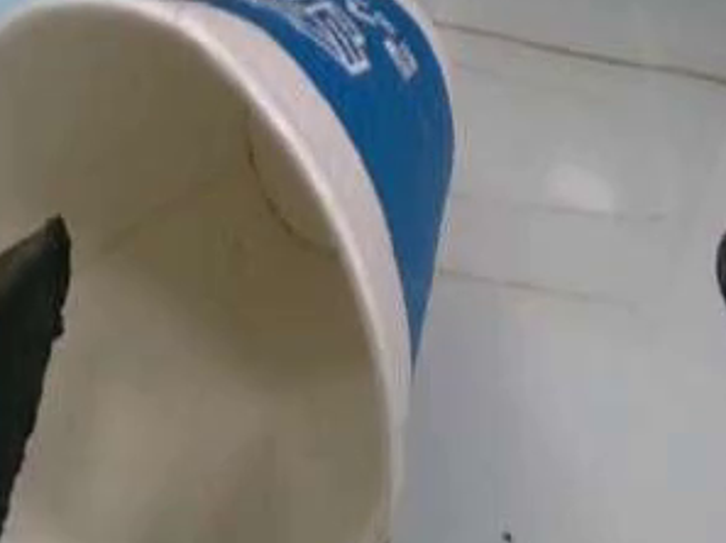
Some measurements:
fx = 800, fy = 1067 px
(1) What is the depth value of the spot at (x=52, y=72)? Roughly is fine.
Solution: 0.13 m
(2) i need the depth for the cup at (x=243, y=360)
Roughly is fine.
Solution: 0.16 m
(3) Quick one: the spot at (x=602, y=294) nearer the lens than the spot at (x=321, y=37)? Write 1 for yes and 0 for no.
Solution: 0
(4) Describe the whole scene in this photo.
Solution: A paper cup, blue outside with white printing and a pale rim, fills the left of the view with its open end facing the camera. It appears empty, and a dark, pointed gripper finger reaches in from the left edge. Behind it is a shiny, pale surface with a few thin lines and small dark bits at the edges.
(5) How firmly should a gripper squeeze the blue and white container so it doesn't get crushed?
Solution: Gently, with light pressure.
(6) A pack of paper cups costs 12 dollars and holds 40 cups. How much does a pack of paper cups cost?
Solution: A pack of paper cups costs 12 dollars.
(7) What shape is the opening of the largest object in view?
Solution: The opening is round, looking like an oval from this angle.
